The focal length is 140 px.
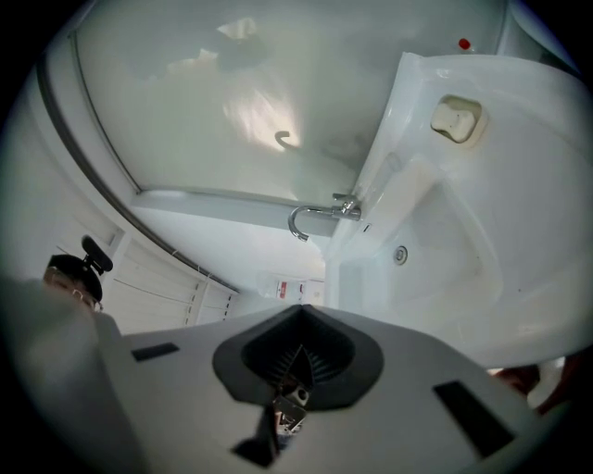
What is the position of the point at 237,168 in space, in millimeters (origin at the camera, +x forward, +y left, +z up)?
(633, 307, 335)

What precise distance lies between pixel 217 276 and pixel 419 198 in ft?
10.861

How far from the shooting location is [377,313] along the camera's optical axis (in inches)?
18.53

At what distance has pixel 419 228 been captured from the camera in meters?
0.341

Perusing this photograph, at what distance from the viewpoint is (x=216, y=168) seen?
0.645 metres

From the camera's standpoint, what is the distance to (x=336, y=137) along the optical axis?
45.2 cm

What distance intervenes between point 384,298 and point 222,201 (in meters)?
0.999

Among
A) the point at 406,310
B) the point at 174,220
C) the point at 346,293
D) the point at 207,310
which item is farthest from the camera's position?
the point at 207,310

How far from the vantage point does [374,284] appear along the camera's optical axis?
0.539 m

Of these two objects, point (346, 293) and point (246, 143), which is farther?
point (346, 293)

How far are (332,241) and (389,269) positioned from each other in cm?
34.3

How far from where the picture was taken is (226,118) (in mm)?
426

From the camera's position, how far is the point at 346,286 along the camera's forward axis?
0.632m

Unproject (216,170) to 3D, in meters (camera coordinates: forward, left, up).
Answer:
(0.655, 0.445, 0.346)

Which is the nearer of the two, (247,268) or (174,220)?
(174,220)

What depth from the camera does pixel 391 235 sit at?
1.479 ft

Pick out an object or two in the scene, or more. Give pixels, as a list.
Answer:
- soap dish (457, 117)

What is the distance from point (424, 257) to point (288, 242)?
27.66 inches
